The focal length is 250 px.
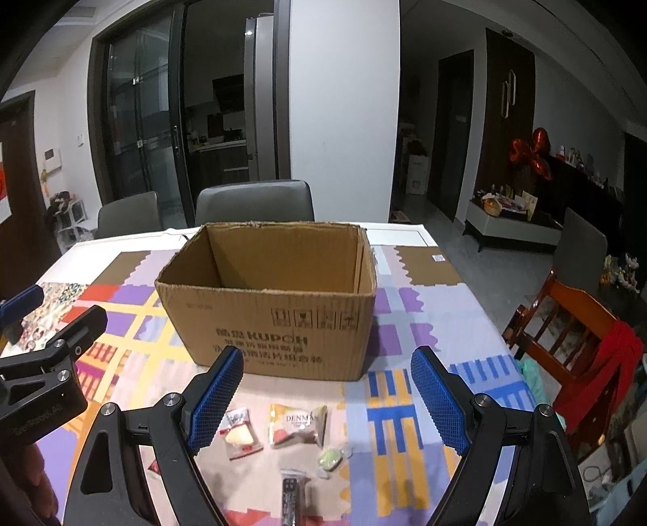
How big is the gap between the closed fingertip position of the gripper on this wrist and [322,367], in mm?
171

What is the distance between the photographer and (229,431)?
23.7cm

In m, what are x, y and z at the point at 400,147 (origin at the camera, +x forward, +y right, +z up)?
(3.227, 1.080, 1.947)

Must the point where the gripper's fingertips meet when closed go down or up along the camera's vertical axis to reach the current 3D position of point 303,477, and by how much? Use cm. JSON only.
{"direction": "down", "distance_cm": 16.7}

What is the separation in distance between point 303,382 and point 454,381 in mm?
260

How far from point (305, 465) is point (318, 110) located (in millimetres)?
1440

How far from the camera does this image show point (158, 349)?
1.091 ft

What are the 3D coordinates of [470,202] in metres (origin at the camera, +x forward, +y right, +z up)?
(2.153, 1.454, 0.771)

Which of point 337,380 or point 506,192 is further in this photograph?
point 506,192

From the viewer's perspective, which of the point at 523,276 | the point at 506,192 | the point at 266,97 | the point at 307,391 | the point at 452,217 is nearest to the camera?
the point at 307,391

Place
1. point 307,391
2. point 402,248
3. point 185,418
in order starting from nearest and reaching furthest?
point 185,418 → point 307,391 → point 402,248

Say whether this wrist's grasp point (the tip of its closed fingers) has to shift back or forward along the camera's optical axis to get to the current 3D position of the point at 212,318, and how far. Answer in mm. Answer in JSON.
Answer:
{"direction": "forward", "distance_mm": 115}

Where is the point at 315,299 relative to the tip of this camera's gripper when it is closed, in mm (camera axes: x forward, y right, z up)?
(89, -11, 19)

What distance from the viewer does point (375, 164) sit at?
132.0 cm

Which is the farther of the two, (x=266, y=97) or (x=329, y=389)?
(x=266, y=97)

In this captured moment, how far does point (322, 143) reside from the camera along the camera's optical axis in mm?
1243

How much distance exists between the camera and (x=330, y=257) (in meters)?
0.363

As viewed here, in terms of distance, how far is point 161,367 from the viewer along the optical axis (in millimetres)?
305

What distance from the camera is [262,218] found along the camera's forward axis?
730mm

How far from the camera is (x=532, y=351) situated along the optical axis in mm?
444

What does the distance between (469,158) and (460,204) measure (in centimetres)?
55.4

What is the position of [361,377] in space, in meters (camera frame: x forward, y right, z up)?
(0.315, 0.046, -0.133)

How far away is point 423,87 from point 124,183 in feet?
12.735

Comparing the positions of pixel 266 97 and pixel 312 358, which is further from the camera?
pixel 266 97

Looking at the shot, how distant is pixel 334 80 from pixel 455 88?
222.4 centimetres

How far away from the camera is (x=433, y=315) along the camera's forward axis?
409 millimetres

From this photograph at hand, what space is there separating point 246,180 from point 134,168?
199.6cm
